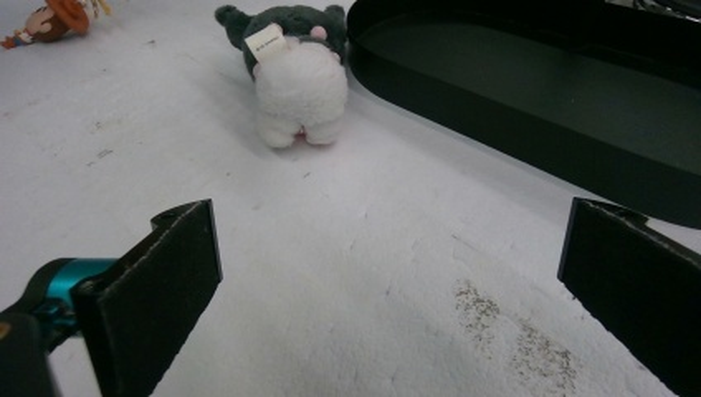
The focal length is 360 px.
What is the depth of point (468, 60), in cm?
27.0
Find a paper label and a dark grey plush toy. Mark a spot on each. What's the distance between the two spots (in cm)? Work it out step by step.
Paper label: pixel (267, 43), depth ~ 17.7 cm
Dark grey plush toy: pixel (298, 19), depth ~ 20.9 cm
Difference in the image plane ~ 3.0 cm
Depth difference = 20.9 - 17.7 = 3.2 cm
Distance = sqrt(difference in the image plane**2 + depth difference**2) = sqrt(3.0**2 + 3.2**2) = 4.4 cm
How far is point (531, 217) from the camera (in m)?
0.175
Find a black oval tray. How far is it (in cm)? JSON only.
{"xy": [561, 78], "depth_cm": 25.0}
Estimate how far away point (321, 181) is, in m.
0.196
